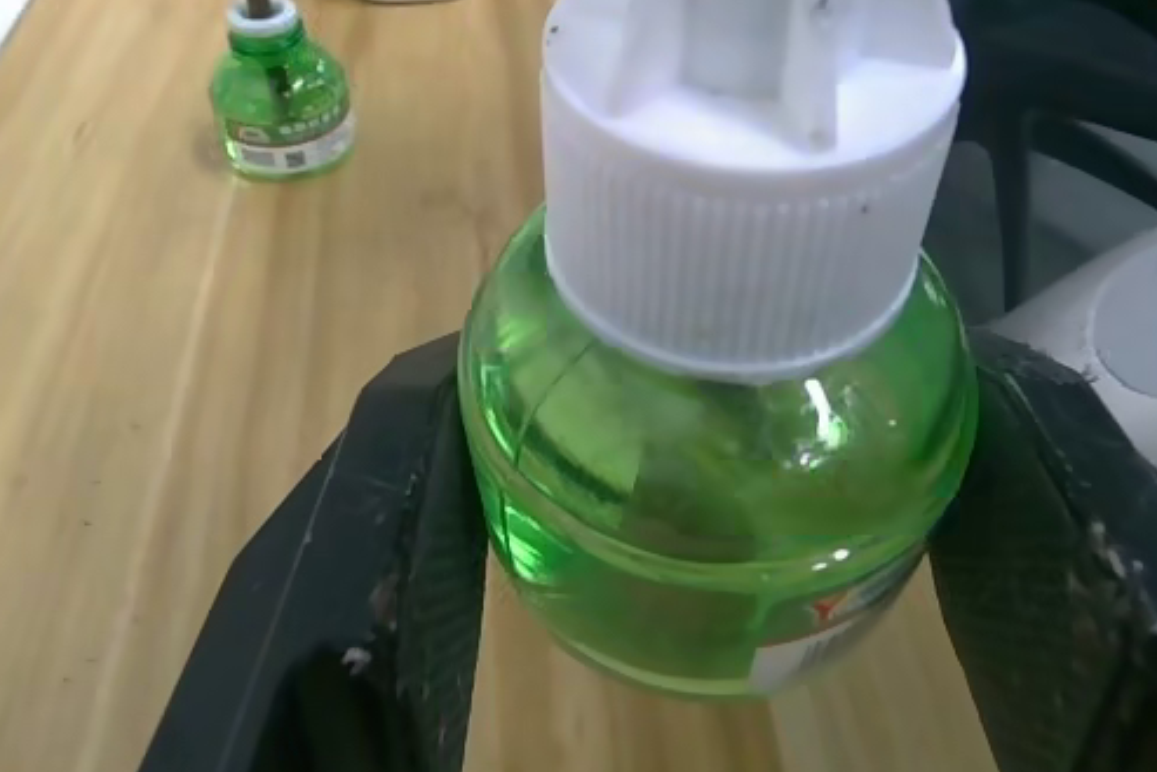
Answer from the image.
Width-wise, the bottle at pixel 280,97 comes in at 3.9 cm.
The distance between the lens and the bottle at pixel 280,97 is 27.2 cm.
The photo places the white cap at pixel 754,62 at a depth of 5.6 cm.
